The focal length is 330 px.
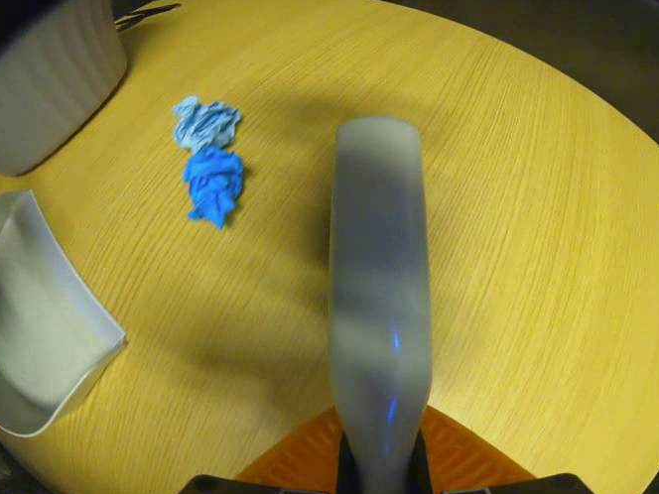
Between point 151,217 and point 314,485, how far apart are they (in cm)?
19.0

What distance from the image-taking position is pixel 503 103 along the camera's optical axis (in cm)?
19.2

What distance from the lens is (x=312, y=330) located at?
16.7 cm

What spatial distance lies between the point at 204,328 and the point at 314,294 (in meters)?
0.069

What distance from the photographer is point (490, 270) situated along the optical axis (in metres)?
0.165

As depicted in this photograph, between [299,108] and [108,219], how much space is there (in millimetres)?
157

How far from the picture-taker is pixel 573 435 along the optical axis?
5.26 inches

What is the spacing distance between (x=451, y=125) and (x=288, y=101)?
112mm

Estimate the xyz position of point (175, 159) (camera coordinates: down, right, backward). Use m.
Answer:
(-0.070, -0.106, -0.192)

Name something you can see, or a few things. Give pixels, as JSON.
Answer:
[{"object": "broom", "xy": [378, 296]}]

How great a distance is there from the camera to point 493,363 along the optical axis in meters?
0.152

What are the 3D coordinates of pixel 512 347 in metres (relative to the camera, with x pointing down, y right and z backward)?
(0.064, 0.105, -0.152)

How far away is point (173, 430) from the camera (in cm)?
15.6

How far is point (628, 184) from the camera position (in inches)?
7.08

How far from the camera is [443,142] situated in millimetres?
187
